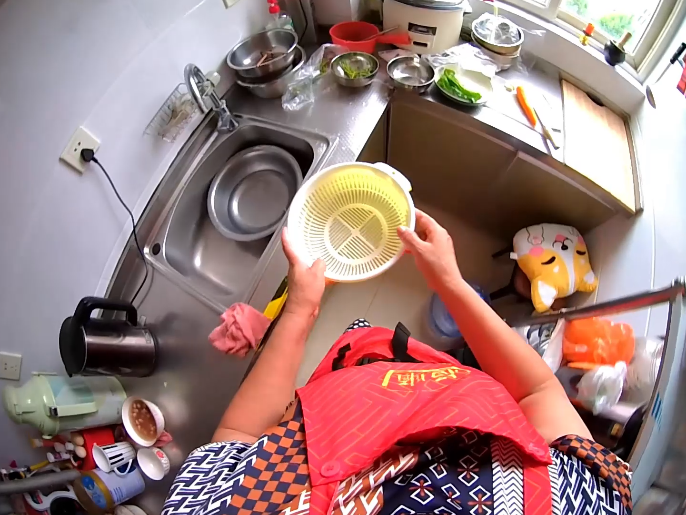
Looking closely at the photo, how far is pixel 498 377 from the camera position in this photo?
33.4 cm

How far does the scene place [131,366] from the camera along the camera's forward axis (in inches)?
22.89

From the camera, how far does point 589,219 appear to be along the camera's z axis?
34.05 inches

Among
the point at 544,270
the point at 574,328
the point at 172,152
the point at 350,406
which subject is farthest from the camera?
the point at 544,270

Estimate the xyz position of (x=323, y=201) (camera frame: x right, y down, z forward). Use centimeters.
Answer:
(-3.7, -10.7, 55.4)

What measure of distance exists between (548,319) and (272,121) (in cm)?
106.8

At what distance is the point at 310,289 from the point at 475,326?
23.9 centimetres

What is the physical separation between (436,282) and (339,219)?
239 millimetres

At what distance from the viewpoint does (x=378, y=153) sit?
1192 mm

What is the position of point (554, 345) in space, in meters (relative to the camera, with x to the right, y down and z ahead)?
(0.498, 0.211, 0.537)

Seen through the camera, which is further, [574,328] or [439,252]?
[574,328]

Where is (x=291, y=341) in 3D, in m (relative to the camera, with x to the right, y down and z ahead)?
(-0.073, 0.120, 0.400)

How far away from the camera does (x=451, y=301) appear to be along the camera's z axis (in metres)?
0.385

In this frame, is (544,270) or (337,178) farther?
(544,270)

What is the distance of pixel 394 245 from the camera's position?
0.530 m

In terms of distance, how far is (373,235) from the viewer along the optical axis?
1.769 feet

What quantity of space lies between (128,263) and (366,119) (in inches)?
33.31

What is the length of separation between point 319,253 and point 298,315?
0.518 feet

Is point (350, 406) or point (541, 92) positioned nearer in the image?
point (350, 406)

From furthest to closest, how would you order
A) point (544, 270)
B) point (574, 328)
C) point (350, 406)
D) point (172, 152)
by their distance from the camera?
point (544, 270) > point (172, 152) > point (574, 328) > point (350, 406)

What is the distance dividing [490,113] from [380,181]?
0.564 metres

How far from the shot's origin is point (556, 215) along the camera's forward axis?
105.6 cm

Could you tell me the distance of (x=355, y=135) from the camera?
77.4 centimetres
